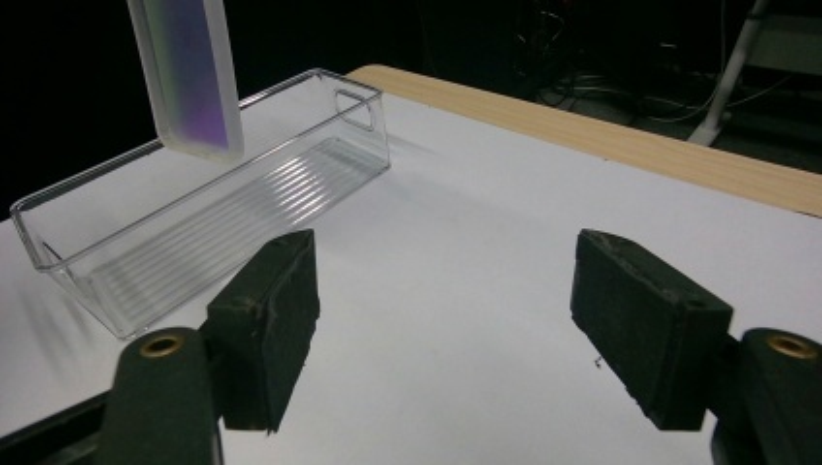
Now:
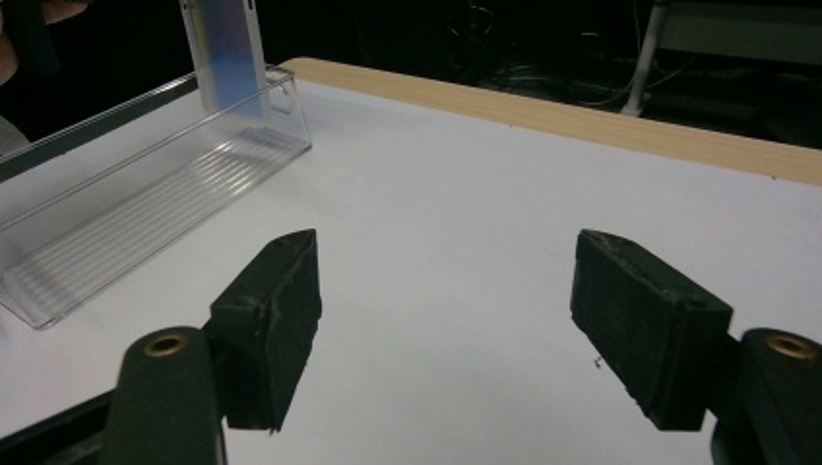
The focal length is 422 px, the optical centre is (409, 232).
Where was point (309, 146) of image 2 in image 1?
[387, 165]
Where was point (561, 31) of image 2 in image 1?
[635, 42]
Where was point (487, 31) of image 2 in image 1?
[555, 39]
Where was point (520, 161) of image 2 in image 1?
[619, 202]
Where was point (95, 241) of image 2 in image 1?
[177, 250]
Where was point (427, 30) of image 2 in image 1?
[494, 35]
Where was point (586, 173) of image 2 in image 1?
[697, 222]
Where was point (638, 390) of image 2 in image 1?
on the gripper
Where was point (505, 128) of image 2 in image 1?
[600, 161]
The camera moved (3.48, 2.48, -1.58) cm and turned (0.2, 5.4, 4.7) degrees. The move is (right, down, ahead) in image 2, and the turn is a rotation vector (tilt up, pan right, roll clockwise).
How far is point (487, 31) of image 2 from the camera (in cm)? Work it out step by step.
Match in image 1: (555, 39)
Lens distortion: small
Without the rotation = (555, 39) rotated by (-0.2, -5.4, -4.7) degrees = (496, 36)
Parallax in x = 496 - 487 = 9 px, too small to triangulate
Estimated depth: about 183.3 cm
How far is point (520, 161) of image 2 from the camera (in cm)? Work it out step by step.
Match in image 1: (619, 202)
Lens distortion: small
Without the rotation = (619, 202) rotated by (-0.2, -5.4, -4.7) degrees = (569, 190)
Parallax in x = 569 - 520 = 49 px
Pixels from centre = 569 - 409 = 160 px
Depth = (focal length * move right - pixels from centre * move ahead) / parallax = (422 * 3.48 - 160 * (-1.58)) / 49 = (1468.56 - (-252.8)) / 49 = 1721.36 / 49 = 35.1 cm
